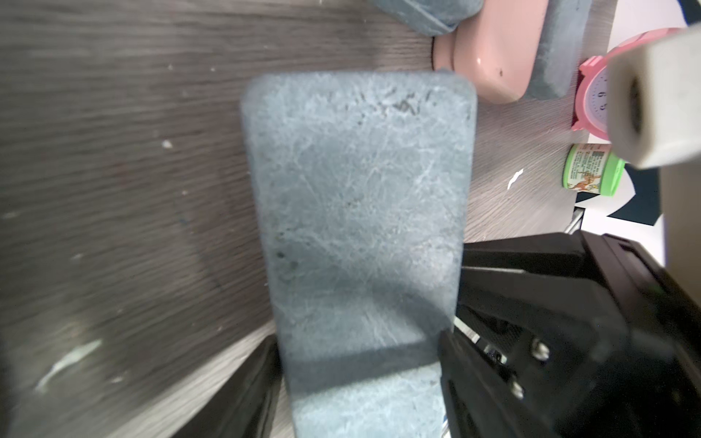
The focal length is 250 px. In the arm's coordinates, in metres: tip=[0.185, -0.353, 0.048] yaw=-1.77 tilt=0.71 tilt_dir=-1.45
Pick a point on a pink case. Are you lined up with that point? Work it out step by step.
Pink case: at (497, 38)
Where the gripper would land, going straight down: (357, 349)
Gap right in the image: about 0.088 m
Gap up in the image: about 0.117 m
Image right, in the arm's axes = (cos(yaw), sin(yaw)) = (cos(-1.77), sin(-1.77)) = (-0.198, -0.980)
Image up, in the arm's axes = (-sin(yaw), cos(yaw)) = (0.980, -0.198)
Move = gap right * image right + gap up * image up = 0.088 * (-0.198, -0.980) + 0.117 * (0.980, -0.198) = (0.097, -0.109) m
New position = tip + move = (0.185, -0.353) + (0.097, -0.109) = (0.282, -0.462) m
Length of the move = sqrt(0.097^2 + (-0.109)^2) = 0.146 m
Lined up (within 0.02 m)? 0.146 >= 0.02, so no
